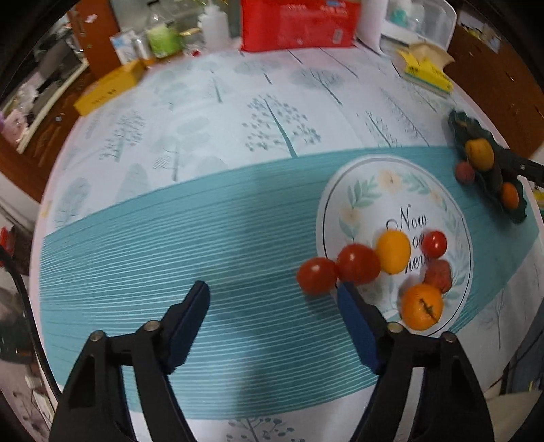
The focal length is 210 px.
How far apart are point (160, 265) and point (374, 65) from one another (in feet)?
1.744

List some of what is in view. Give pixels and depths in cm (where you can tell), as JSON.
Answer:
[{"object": "orange", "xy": [422, 306], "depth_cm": 11.9}, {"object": "small red tomato", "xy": [435, 243], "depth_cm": 14.6}, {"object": "reddish lychee-like fruit", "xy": [439, 274], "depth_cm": 13.2}, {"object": "white floral plate", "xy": [367, 190], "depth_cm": 18.9}, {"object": "broad teal striped band", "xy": [170, 255]}, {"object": "yellow tomato", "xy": [393, 251], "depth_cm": 14.0}]

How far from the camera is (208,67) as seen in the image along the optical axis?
301 millimetres

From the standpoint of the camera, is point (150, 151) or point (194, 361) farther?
point (150, 151)

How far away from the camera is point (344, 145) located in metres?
0.212

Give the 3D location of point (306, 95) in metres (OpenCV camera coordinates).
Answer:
(0.051, -0.191, 0.249)

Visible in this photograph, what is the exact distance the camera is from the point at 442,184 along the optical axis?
19.3cm

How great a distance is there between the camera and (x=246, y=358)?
14.0 centimetres

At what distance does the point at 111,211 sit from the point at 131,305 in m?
0.113

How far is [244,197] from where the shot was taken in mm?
189

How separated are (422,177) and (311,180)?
14.3 cm

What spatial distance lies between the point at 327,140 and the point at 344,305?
0.600 feet

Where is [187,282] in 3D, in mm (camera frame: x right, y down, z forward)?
(-70, 44, 162)

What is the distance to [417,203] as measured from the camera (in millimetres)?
184

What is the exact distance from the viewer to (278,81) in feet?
0.871

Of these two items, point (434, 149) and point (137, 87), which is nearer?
point (434, 149)

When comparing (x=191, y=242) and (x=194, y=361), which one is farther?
(x=191, y=242)

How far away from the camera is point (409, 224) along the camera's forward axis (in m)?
0.175
